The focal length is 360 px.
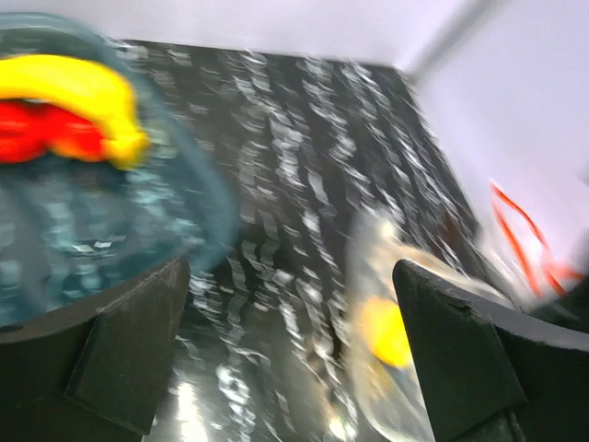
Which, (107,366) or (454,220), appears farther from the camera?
(454,220)

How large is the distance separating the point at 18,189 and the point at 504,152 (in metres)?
0.803

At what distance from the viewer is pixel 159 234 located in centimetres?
44.2

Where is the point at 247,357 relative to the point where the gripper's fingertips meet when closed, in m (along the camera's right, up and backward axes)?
(-0.056, -0.139, -0.277)

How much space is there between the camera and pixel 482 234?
0.660 meters

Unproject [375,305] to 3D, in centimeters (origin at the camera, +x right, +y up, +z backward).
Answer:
(11.5, -11.7, -52.0)

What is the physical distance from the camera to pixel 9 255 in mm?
367

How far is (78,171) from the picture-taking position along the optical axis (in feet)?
1.414

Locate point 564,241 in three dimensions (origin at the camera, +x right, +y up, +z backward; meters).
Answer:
(0.489, -0.032, -0.646)

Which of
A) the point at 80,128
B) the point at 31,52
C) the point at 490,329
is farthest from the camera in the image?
the point at 31,52

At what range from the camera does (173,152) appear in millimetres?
497

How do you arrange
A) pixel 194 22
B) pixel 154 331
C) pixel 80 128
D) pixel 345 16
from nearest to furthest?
pixel 154 331, pixel 80 128, pixel 194 22, pixel 345 16

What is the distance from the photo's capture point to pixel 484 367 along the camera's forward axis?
3.14 inches

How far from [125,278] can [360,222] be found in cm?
35.6

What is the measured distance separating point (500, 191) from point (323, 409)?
1.723 feet

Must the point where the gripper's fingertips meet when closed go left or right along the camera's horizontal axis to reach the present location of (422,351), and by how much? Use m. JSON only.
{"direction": "right", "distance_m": 0.044}

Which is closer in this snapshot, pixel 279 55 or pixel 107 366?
pixel 107 366

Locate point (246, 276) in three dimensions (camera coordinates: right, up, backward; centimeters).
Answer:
(-6.5, -6.8, -46.7)

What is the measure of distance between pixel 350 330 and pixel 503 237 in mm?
317

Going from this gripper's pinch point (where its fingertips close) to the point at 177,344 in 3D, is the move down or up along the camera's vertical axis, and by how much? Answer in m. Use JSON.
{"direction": "down", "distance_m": 0.116}

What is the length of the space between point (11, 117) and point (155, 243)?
0.193 metres

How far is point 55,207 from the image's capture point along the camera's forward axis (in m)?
0.404

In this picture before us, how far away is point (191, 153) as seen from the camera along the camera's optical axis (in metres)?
0.508

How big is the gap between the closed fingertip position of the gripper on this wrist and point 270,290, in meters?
0.333

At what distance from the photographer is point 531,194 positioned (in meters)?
0.683

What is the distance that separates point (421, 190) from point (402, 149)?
92mm
